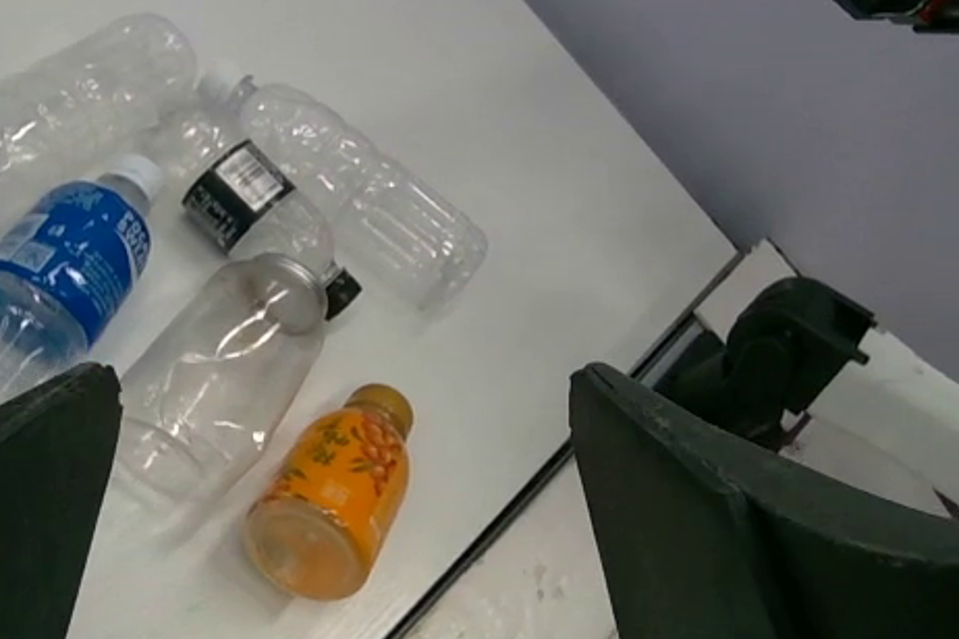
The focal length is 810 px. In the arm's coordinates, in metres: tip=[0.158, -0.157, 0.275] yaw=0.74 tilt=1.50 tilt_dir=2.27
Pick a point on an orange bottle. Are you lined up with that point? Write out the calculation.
Orange bottle: pixel (331, 492)
Where the gripper would land, going straight down: (55, 622)
Offset right in the picture ≈ 0.097 m
Offset up in the picture ≈ 0.053 m
Picture right, in the arm's axes = (cos(yaw), sin(yaw)) = (cos(0.74), sin(0.74)) = (0.738, 0.674)
Picture up, in the arm's axes = (-sin(yaw), cos(yaw)) = (-0.674, 0.738)
Move = offset right × picture right + offset up × picture up = 0.097 × (0.738, 0.674) + 0.053 × (-0.674, 0.738) = (0.036, 0.104) m
Target = tip + move = (0.158, -0.157) + (0.036, 0.104) = (0.194, -0.053) m
Distance to move = √(0.036² + 0.104²) = 0.110 m
Lined up (within 0.02 m)? 0.110 ≥ 0.02, so no
